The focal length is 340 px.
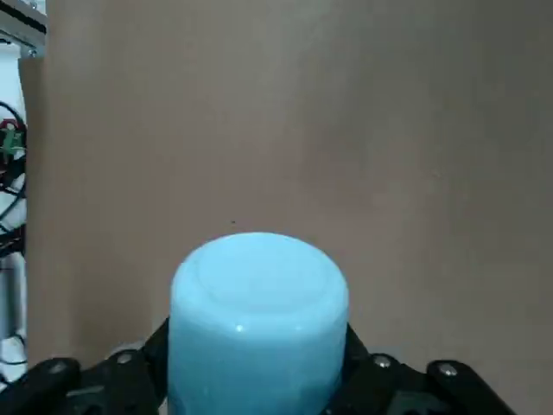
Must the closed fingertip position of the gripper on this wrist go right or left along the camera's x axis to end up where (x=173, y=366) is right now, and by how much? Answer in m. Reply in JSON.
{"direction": "left", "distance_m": 0.025}

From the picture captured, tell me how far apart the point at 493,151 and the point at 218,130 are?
0.978ft

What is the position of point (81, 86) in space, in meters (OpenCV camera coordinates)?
(-0.248, -0.159, 0.420)

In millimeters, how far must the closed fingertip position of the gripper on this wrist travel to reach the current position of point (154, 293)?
311

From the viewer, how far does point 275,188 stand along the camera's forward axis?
15.18 inches

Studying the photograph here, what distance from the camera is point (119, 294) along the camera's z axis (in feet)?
1.42

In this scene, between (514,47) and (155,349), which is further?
(514,47)

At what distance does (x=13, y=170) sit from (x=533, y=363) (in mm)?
669

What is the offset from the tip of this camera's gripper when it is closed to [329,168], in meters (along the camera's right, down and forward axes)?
(0.066, -0.100, 0.217)

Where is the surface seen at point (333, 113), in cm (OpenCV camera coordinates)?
(6.1, -10.8, 36.8)

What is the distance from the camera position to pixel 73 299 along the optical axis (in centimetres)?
44.7

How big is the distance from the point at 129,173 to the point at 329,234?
0.26m

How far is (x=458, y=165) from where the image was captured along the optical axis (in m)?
0.35

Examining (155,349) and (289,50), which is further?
(289,50)

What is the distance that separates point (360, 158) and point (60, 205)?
0.39 meters

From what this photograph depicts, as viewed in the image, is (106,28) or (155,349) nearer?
(155,349)

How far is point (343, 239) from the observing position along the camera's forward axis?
1.233 ft

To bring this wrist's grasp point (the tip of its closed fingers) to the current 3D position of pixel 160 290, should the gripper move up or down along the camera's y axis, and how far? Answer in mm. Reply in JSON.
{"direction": "down", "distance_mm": 49}

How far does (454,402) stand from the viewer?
0.08m

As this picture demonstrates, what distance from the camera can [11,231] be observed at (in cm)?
45.6

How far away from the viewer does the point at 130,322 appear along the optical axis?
1.423ft

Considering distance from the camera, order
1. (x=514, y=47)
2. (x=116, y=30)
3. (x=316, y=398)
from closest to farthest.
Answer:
(x=316, y=398) < (x=514, y=47) < (x=116, y=30)

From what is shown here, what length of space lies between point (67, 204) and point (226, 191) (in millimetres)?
220

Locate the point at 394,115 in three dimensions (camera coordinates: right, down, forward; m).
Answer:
(0.124, -0.103, 0.356)

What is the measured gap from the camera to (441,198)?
35.4 cm

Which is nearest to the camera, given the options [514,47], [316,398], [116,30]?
[316,398]
